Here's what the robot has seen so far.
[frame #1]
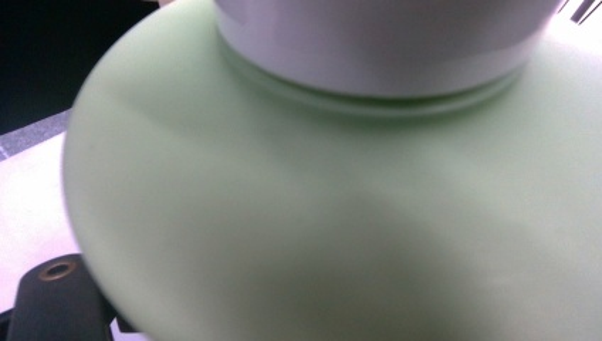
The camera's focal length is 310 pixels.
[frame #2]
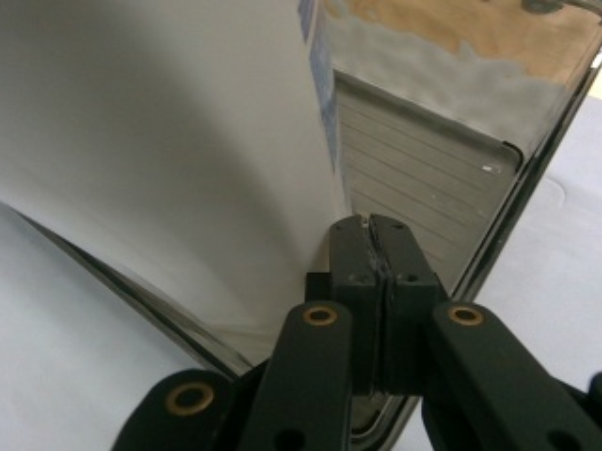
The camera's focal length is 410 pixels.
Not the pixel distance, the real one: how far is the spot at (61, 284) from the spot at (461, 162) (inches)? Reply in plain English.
Roughly 7.7 in.
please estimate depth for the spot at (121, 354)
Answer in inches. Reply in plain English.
It's about 6.9 in away.
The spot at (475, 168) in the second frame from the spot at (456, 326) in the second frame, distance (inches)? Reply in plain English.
Around 5.6 in.
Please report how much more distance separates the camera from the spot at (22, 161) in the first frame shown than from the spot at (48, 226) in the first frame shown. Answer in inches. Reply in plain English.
Just about 1.7 in.
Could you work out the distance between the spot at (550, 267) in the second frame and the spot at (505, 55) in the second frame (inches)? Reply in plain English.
3.5 in or so.
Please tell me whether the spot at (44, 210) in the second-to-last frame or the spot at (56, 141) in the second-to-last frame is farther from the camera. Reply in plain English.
the spot at (56, 141) in the second-to-last frame
